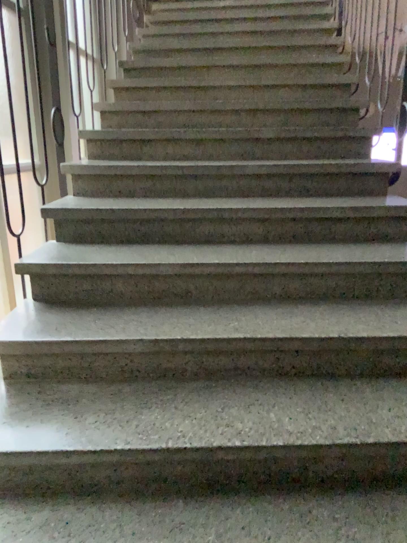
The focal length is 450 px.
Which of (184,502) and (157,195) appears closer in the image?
(184,502)

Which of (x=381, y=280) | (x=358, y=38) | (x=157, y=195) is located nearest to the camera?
(x=381, y=280)

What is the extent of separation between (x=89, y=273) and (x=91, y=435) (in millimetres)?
637

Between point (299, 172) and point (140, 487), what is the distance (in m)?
1.57

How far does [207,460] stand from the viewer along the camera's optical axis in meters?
1.18

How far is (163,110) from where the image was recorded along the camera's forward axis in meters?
2.68

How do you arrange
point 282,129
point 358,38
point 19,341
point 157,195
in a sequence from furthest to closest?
point 358,38 → point 282,129 → point 157,195 → point 19,341

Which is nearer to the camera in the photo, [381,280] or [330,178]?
[381,280]

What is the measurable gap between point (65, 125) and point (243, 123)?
0.99 m

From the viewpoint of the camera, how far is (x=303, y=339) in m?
1.39

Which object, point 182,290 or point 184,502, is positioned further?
point 182,290

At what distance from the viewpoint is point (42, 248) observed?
6.02 ft

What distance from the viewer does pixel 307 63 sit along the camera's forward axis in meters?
2.98

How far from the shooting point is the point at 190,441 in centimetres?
114

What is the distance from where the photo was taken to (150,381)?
1444mm

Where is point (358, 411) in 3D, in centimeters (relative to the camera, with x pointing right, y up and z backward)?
(44, -41, -126)

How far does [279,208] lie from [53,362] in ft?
3.54

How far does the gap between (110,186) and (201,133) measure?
0.66 meters

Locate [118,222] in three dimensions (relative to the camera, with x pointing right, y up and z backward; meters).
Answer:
(-0.36, 0.18, -1.92)

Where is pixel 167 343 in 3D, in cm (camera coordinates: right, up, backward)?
(-11, -24, -140)

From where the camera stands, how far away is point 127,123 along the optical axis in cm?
262

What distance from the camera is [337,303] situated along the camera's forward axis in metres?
1.65

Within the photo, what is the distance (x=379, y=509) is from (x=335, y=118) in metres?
2.06
